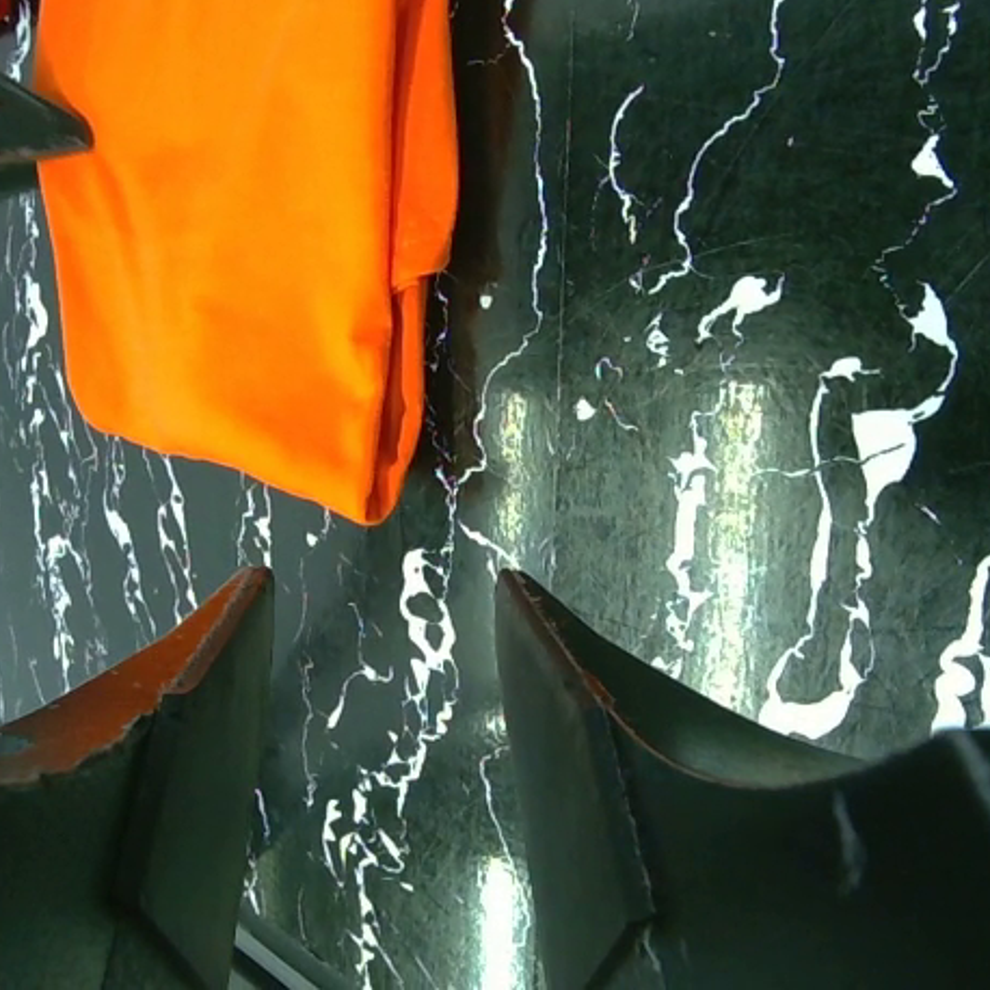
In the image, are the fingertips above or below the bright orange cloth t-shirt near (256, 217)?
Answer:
The fingertips appear below the bright orange cloth t-shirt near (256, 217) in the image.
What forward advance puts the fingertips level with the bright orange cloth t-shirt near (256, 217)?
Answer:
The bright orange cloth t-shirt near (256, 217) is 0.179m ahead.
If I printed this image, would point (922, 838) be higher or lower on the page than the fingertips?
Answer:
In the image, point (922, 838) appears lower than the fingertips.
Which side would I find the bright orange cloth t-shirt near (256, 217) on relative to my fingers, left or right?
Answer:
For the bright orange cloth t-shirt near (256, 217), it's left.
